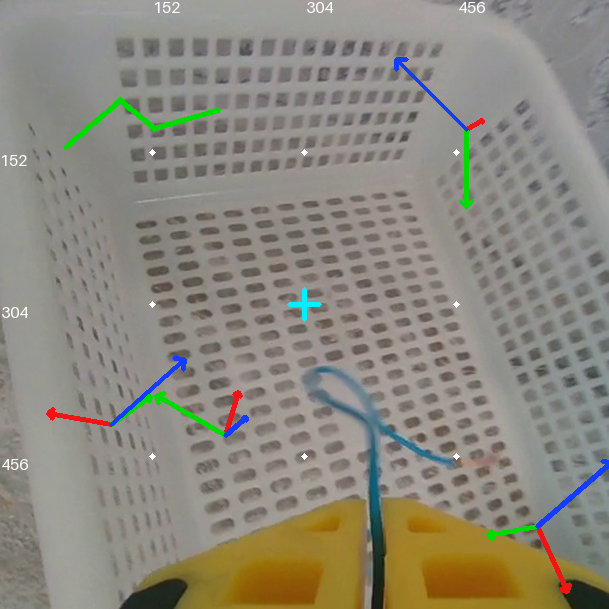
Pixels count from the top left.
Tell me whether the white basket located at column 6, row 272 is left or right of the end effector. Left, I think.
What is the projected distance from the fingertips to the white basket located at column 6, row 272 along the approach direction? 82 millimeters more.
